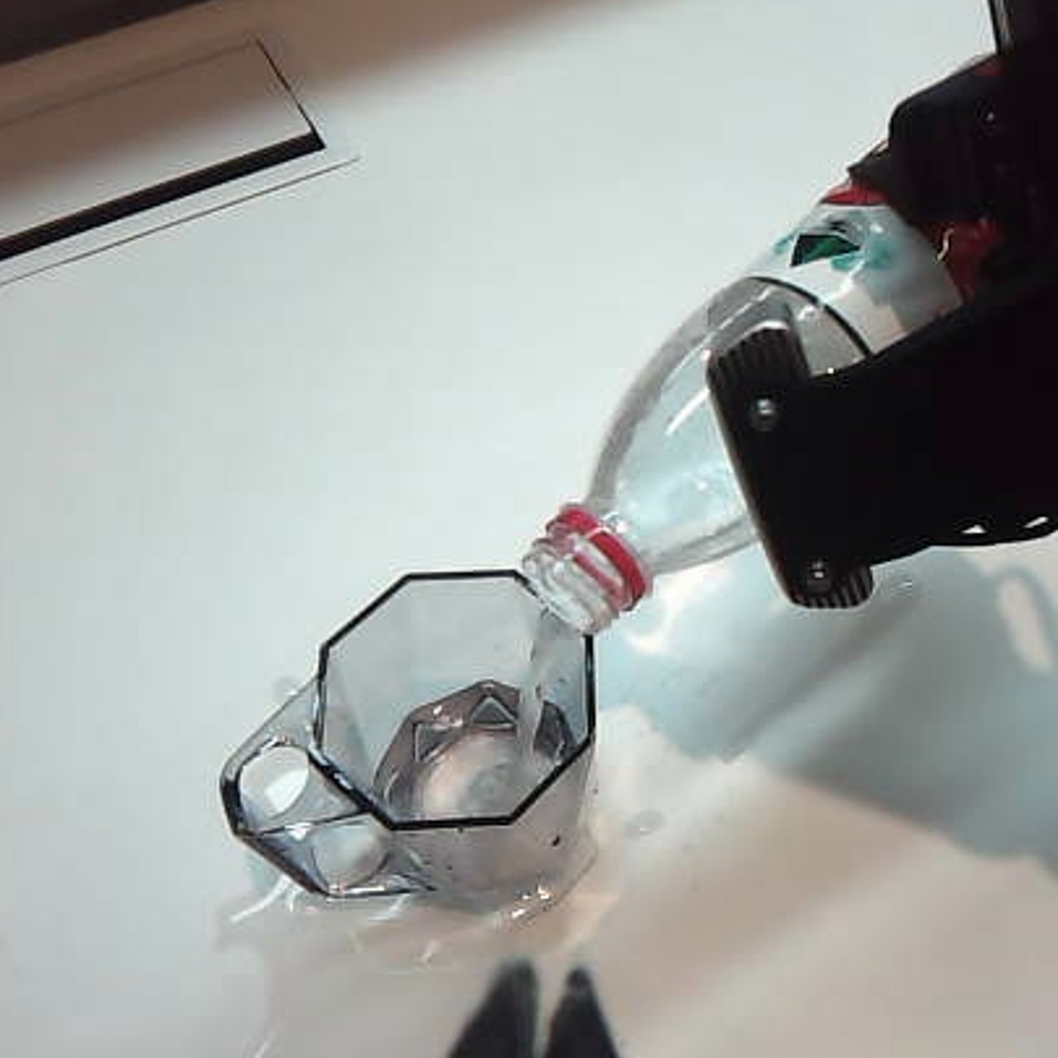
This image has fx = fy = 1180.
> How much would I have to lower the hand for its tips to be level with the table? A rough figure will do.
The tips are 31 centimetres up.
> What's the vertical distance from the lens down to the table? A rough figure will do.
The camera is at 41 centimetres.
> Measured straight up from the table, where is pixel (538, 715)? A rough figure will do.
It's 2 centimetres up.
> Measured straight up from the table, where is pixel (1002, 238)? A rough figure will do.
Its height is 21 centimetres.
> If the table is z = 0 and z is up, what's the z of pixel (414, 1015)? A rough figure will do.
It's 0 centimetres up.
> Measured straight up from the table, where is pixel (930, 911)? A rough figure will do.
Its height is 0 centimetres.
